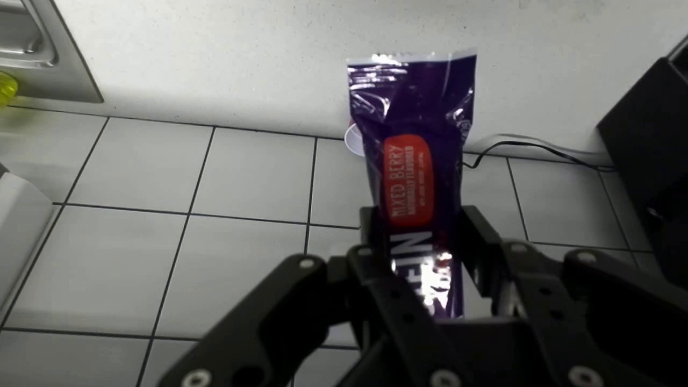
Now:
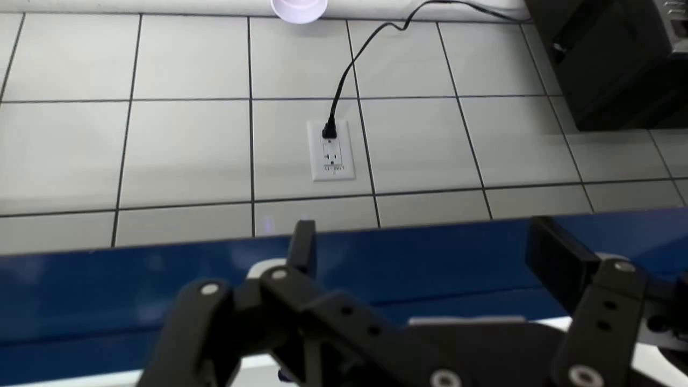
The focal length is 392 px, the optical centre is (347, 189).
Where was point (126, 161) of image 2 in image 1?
[171, 282]
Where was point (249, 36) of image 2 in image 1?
[314, 157]
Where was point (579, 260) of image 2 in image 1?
on the gripper
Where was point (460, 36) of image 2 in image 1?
[531, 173]
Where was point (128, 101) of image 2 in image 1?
[186, 214]
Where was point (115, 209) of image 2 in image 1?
[150, 337]
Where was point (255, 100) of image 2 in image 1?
[312, 225]
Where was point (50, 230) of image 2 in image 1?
[79, 356]
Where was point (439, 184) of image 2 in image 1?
hidden
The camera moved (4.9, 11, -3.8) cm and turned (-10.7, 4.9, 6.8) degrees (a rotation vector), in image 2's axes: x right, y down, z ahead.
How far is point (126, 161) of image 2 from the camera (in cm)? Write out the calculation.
Same point in image 1: (171, 282)
Lens distortion: small
With the camera's turn undone = (171, 282) rotated by (10.7, -4.9, -6.8) degrees = (144, 232)
Parallax in y = 232 − 161 = 71 px
Pixels from centre = 232 − 189 = 43 px
Depth = (focal length × move down − pixels from centre × move ahead) ÷ parallax = (392 × 11 − 43 × (-3.8)) ÷ 71 = (4312 − (-163.4)) ÷ 71 = 4475.4 ÷ 71 = 63.0 cm
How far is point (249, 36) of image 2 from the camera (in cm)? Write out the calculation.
Same point in image 1: (314, 157)
Lens distortion: small
With the camera's turn undone = (314, 157) rotated by (10.7, -4.9, -6.8) degrees = (270, 87)
Parallax in y = 87 − 36 = 51 px
Pixels from centre = 87 − 189 = -102 px
Depth = (focal length × move down − pixels from centre × move ahead) ÷ parallax = (392 × 11 − (-102) × (-3.8)) ÷ 51 = (4312 − 387.6) ÷ 51 = 3924.4 ÷ 51 = 76.9 cm
